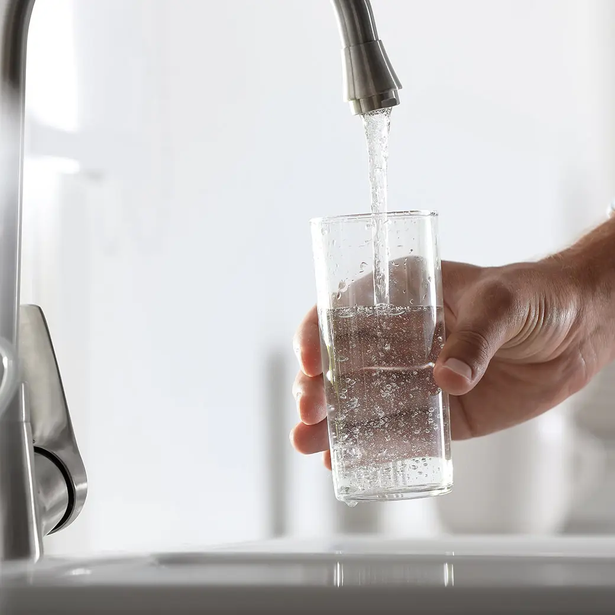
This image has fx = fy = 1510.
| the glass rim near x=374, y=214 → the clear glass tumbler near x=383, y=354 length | 7.3 centimeters |
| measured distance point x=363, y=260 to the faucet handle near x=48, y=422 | 18.4 centimeters |
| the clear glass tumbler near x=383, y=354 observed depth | 78.4 centimeters |
